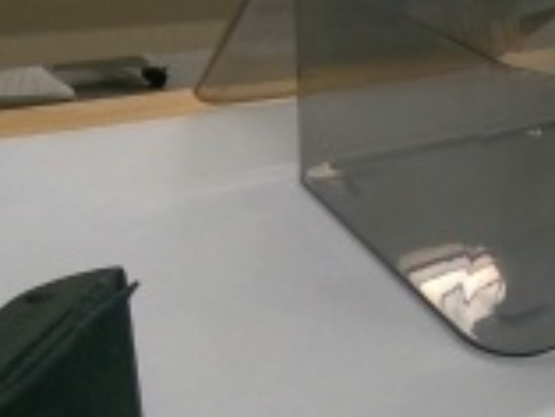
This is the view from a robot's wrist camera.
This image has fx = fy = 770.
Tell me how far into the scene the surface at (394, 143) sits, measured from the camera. 27 centimetres.
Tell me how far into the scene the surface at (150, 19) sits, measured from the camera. 145 centimetres.
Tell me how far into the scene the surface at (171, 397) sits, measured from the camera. 24 centimetres.
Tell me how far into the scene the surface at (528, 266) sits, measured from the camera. 23 centimetres.
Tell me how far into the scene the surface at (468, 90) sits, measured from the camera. 23 centimetres.
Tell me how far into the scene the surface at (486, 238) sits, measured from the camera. 23 centimetres.
